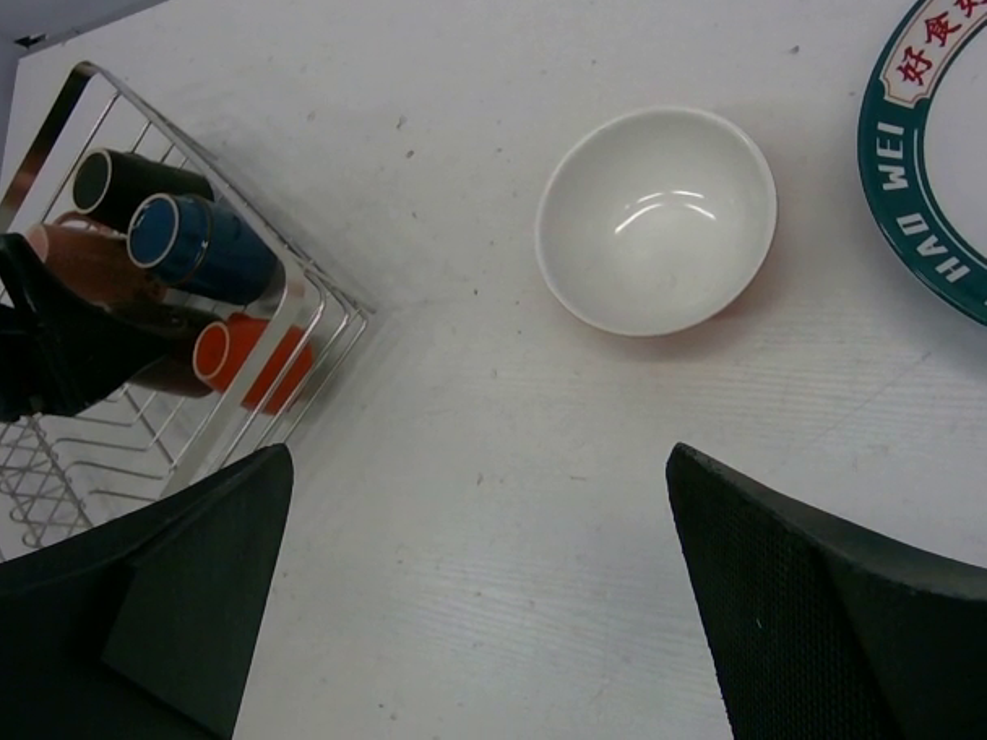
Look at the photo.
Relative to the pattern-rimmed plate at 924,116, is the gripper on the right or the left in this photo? Left.
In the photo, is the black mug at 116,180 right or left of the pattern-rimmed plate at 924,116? Left.
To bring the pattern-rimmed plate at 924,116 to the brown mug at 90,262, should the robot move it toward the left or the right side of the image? Left.
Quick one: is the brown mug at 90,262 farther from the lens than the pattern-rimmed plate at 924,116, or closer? Farther.
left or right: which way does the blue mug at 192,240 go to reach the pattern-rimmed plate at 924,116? Right.
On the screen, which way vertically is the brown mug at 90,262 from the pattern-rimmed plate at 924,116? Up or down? Down.
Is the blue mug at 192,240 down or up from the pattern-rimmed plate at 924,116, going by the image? Down.
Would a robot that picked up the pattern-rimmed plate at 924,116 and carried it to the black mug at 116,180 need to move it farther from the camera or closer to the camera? Farther.
